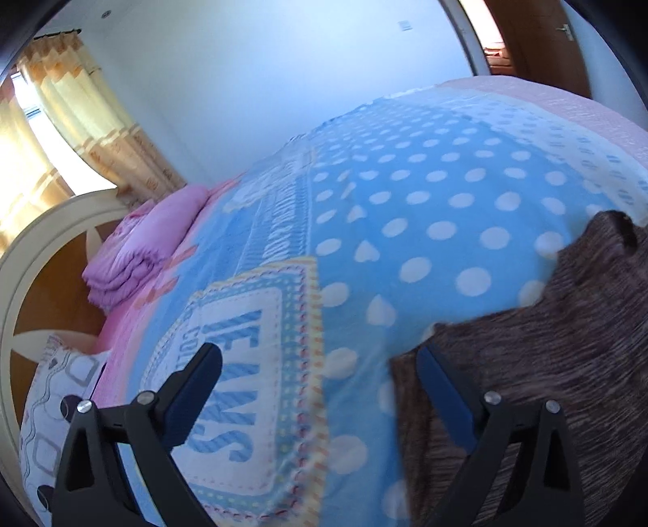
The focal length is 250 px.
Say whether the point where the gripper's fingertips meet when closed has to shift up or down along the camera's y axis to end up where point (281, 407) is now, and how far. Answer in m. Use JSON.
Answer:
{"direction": "down", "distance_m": 0.071}

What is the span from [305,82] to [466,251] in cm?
187.6

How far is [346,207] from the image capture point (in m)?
0.336

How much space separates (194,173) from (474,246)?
78.39 inches

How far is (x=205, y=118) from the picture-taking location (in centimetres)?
154.4

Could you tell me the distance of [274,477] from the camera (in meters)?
0.138

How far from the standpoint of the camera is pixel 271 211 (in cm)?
46.3

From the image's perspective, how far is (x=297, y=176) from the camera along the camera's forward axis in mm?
531

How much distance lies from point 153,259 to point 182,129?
1.636 meters

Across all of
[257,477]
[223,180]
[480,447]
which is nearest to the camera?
[480,447]

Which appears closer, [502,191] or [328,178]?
[502,191]

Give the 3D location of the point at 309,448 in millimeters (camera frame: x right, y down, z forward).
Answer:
(-5, 122, 147)

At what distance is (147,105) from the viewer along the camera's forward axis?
1.261m

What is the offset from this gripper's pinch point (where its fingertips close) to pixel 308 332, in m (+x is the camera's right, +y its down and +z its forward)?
(-0.007, 0.016, 0.091)

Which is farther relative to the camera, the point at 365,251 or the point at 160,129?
the point at 160,129

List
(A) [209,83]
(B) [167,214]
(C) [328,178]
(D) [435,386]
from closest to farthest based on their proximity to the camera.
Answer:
1. (D) [435,386]
2. (C) [328,178]
3. (B) [167,214]
4. (A) [209,83]

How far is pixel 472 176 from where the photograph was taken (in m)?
0.252

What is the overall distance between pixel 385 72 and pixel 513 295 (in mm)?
1977

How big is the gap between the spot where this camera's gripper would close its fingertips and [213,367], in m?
0.056

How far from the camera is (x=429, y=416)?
125mm

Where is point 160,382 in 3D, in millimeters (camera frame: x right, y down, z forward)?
(-224, 151, 280)

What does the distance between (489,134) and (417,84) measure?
1.715m

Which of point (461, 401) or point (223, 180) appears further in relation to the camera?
point (223, 180)

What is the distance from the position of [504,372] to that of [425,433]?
63mm

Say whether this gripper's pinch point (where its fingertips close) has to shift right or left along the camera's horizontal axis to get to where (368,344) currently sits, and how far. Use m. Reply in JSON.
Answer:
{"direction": "right", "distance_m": 0.041}

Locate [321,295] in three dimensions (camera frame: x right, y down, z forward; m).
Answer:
(0.005, 0.018, 0.245)

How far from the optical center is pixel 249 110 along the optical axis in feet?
5.061
